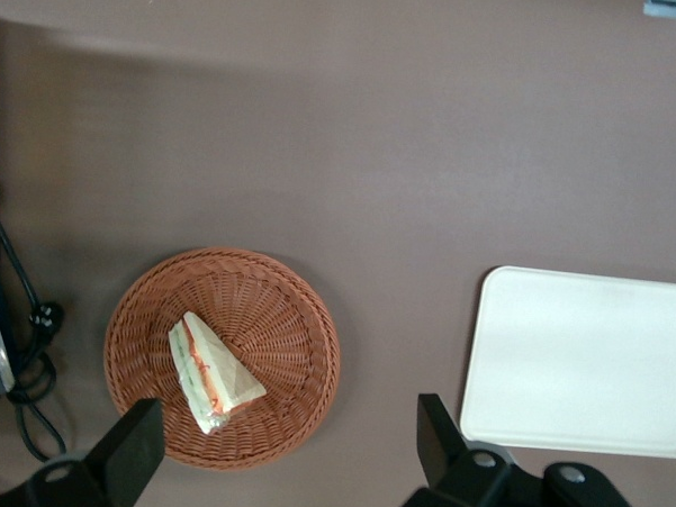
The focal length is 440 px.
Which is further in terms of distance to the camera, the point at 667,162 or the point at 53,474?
the point at 667,162

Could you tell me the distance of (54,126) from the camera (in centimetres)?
55.8

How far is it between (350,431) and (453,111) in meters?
0.47

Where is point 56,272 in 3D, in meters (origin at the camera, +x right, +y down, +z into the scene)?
(-0.372, 0.025, 0.582)

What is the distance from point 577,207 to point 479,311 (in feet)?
0.66

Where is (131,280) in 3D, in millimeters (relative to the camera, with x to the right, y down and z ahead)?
(-276, 36, 587)

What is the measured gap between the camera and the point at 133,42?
21.63 inches

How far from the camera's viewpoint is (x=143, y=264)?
1.920 feet

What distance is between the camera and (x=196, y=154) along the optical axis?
1.869ft

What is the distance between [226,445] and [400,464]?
0.830 feet

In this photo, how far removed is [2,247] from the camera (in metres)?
0.57

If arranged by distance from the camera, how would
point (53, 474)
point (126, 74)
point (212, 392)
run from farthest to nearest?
point (126, 74)
point (212, 392)
point (53, 474)

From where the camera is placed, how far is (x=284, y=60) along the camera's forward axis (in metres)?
0.56

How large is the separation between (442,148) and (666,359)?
459mm

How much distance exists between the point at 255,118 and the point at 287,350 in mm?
309

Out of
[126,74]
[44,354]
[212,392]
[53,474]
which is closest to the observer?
[53,474]

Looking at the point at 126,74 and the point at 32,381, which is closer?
the point at 126,74

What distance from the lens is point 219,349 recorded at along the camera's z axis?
1.812ft

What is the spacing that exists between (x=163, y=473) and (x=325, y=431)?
23.9 cm

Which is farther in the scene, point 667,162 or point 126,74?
point 667,162

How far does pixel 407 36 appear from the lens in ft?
1.84

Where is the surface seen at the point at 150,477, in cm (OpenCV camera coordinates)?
(-5.7, 6.7, 13.2)

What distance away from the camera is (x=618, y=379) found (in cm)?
63.1
